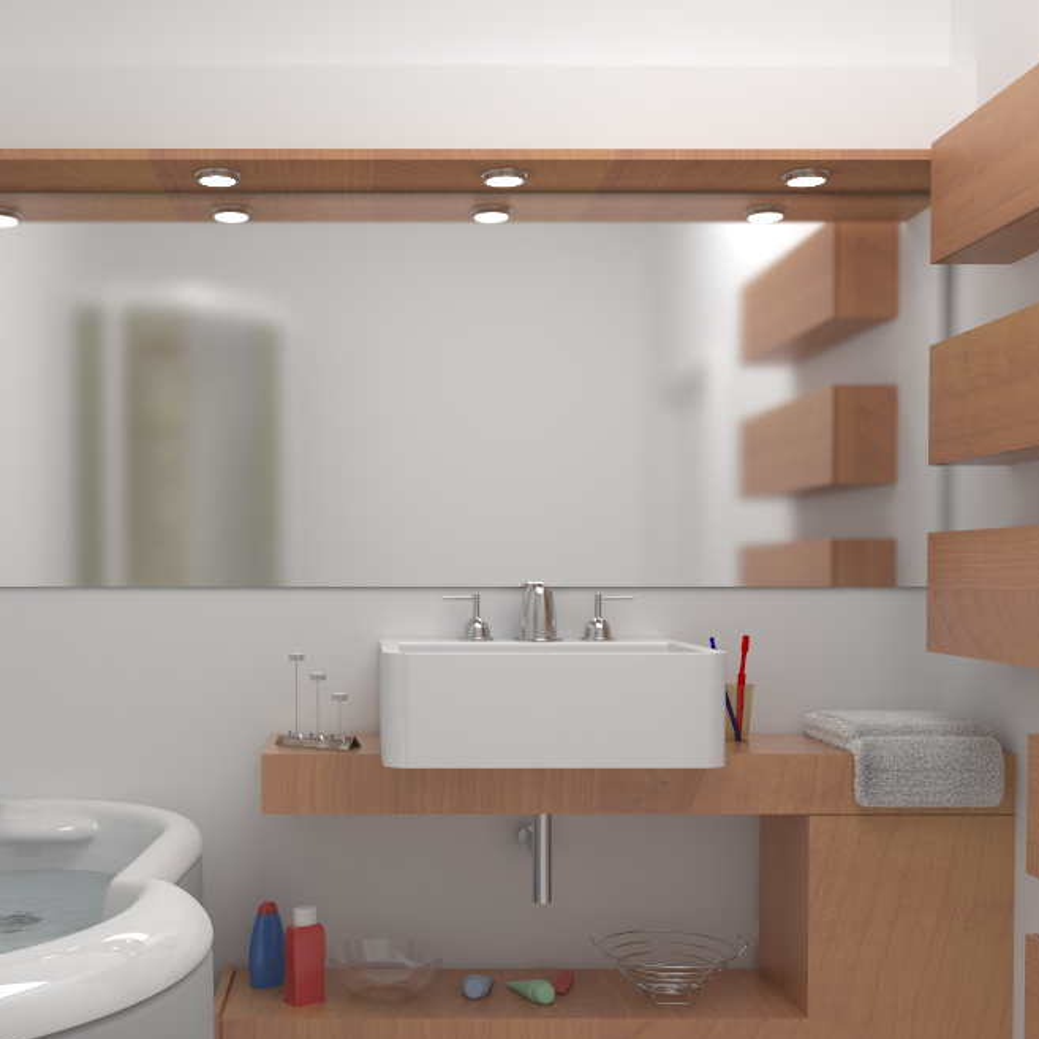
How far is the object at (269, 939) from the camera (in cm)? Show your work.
Edges: (265, 901), (267, 988)
Physical size ≈ 18.9 cm
Size in the image = √((267 - 265)² + (988 - 901)²) = 87 px
Focal length ≈ 1400 px
Distance = focal length × physical size / size in the image = 1400 × 18.9 / 87 = 304.1 cm
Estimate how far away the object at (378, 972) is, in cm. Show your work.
Edges: (329, 957), (441, 957)
Physical size ≈ 24.0 cm
Size in the image = 441 - 329 = 112 px
Distance = focal length × physical size / size in the image = 1400 × 24.0 / 112 = 300.0 cm
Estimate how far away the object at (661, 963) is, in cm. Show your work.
Edges: (594, 943), (746, 943)
Physical size ≈ 32.6 cm
Size in the image = 746 - 594 = 152 px
Distance = focal length × physical size / size in the image = 1400 × 32.6 / 152 = 300.3 cm
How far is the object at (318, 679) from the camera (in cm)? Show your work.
Edges: (300, 653), (300, 747)
Physical size ≈ 19.9 cm
Size in the image = 747 - 653 = 94 px
Distance = focal length × physical size / size in the image = 1400 × 19.9 / 94 = 296.4 cm
